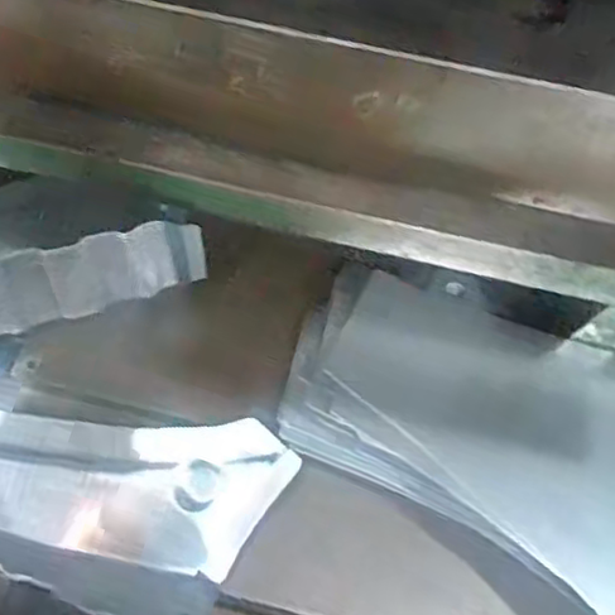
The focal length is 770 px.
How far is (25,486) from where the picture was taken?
58.4 centimetres

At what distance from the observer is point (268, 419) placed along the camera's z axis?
24.26 inches

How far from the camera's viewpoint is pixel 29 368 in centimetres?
60.0

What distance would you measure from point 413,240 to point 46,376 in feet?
0.993

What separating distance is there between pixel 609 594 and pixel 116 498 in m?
0.344

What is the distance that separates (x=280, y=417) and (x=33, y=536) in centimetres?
19.8

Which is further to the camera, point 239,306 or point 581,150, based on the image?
point 239,306

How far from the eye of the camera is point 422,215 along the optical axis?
1.663 ft

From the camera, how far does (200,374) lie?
623mm

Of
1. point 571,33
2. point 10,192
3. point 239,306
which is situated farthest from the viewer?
point 239,306

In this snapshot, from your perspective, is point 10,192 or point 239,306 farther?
point 239,306

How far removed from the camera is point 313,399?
22.86 inches

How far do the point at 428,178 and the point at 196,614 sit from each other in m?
0.346

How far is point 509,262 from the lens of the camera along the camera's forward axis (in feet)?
1.726

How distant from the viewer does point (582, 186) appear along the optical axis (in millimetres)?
481

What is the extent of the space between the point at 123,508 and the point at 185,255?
0.189 meters

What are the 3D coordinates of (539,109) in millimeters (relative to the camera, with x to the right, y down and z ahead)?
(135, -118, 450)

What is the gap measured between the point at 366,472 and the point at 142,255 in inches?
8.74

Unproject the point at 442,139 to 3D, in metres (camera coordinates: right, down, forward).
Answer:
(0.084, -0.108, 0.484)

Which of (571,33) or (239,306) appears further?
(239,306)

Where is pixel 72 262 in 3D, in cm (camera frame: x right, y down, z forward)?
(-16.6, -3.3, 53.0)

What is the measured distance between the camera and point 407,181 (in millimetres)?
503

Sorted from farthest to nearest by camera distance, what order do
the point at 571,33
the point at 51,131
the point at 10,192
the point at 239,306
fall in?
the point at 239,306
the point at 10,192
the point at 51,131
the point at 571,33
